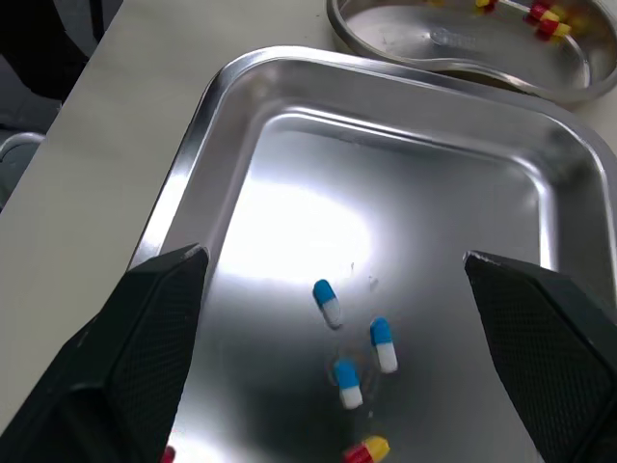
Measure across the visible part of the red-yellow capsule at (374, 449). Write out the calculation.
Physical size ≈ 1.6 cm
Edges: (349, 449), (389, 449)
Apparent size = 389 - 349 = 40 px
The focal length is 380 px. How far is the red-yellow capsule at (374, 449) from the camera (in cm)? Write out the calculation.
Depth = focal length × physical size / apparent size = 380 × 1.6 / 40 = 15.2 cm
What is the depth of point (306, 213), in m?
0.190
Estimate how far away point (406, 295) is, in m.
0.177
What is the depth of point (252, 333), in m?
0.165
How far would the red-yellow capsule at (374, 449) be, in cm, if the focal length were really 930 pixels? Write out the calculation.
Depth = focal length × physical size / apparent size = 930 × 1.6 / 40 = 37.2 cm
